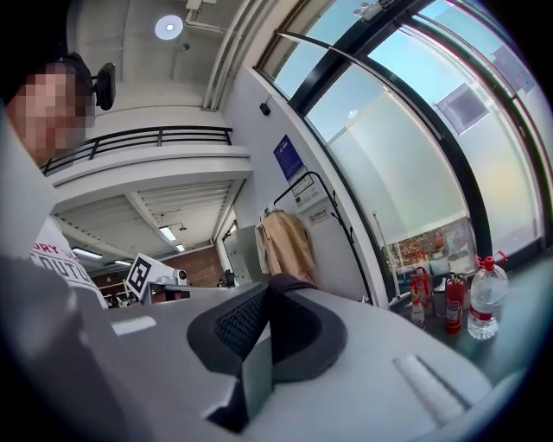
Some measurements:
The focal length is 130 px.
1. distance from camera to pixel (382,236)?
roughly 89.9 centimetres
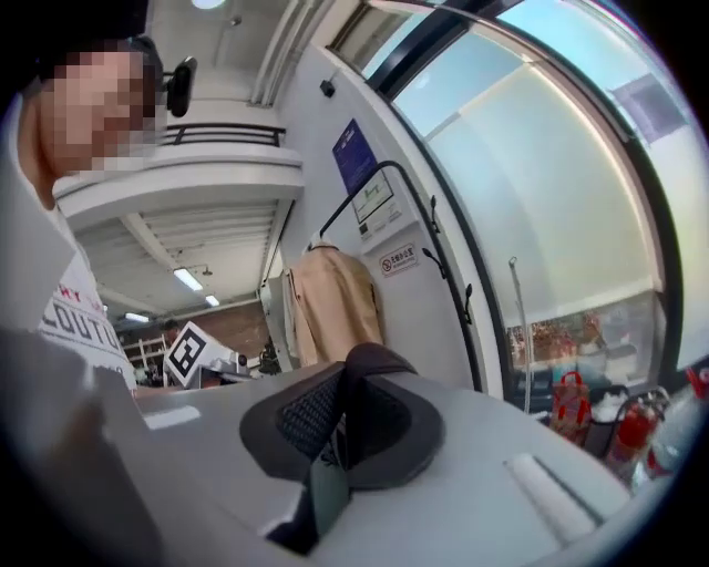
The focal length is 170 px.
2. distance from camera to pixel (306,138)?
roughly 148.0 centimetres
